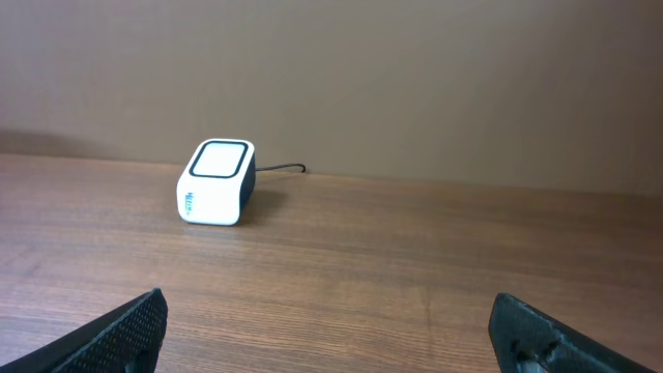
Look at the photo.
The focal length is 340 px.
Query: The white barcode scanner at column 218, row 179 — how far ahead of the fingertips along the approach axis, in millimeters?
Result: 344 mm
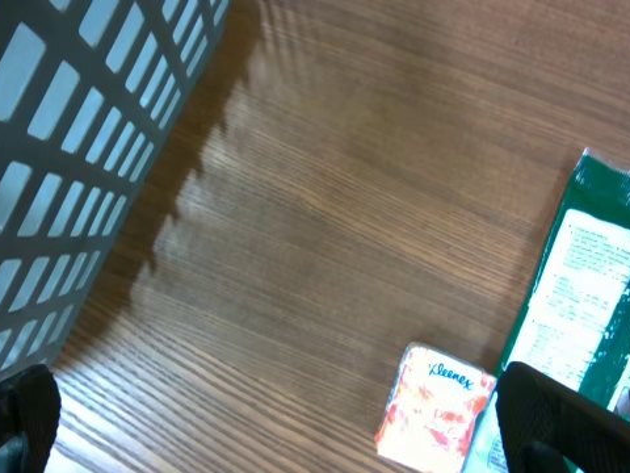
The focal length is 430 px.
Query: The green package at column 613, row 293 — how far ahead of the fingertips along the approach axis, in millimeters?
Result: 163 mm
